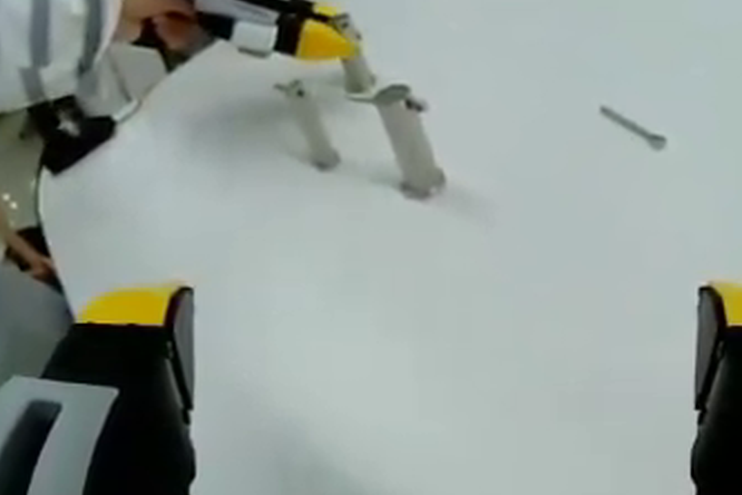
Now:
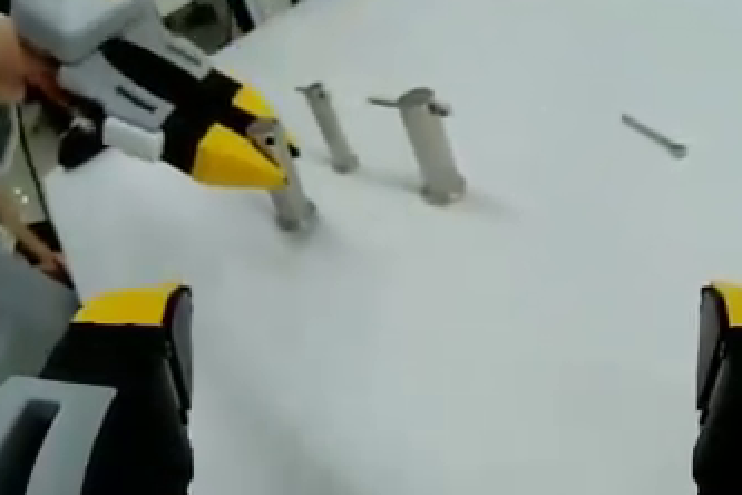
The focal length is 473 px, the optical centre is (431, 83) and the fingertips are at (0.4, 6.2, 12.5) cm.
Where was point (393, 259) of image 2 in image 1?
[373, 255]
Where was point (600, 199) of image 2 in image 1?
[579, 192]
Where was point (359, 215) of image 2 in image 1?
[340, 211]
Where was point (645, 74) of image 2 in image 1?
[623, 66]
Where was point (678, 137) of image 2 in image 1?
[657, 128]
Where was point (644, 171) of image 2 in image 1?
[623, 163]
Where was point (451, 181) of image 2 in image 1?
[430, 176]
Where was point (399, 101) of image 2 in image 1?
[377, 97]
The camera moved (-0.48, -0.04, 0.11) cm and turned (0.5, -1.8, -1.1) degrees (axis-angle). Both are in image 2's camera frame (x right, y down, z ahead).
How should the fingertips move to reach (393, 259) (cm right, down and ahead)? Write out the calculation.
In image 1: (373, 255)
Lens distortion: small
With the camera's turn undone = (373, 255) rotated by (-0.5, 1.8, 1.1) degrees = (385, 258)
Parallax in x = 385 - 393 = -8 px, too small to triangulate
Estimated depth ≈ 23.3 cm
Right of the camera ≈ -2.0 cm
Down from the camera ≈ 9.1 cm
From the fingertips = (right, down, depth) - fingertips = (-2.0, 9.1, 23.3) - (0.4, 6.2, 12.5) = (-2.4, 2.9, 10.8) cm
Between the fingers? no
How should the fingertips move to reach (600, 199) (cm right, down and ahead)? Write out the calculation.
In image 1: (579, 192)
Lens distortion: small
With the camera's turn undone = (579, 192) rotated by (-0.5, 1.8, 1.1) degrees = (594, 201)
Parallax in x = 594 - 600 = -6 px, too small to triangulate
Estimated depth ≈ 23.1 cm
Right of the camera ≈ 8.8 cm
Down from the camera ≈ 6.0 cm
From the fingertips = (right, down, depth) - fingertips = (8.8, 6.0, 23.1) - (0.4, 6.2, 12.5) = (8.4, -0.2, 10.6) cm
Between the fingers? no
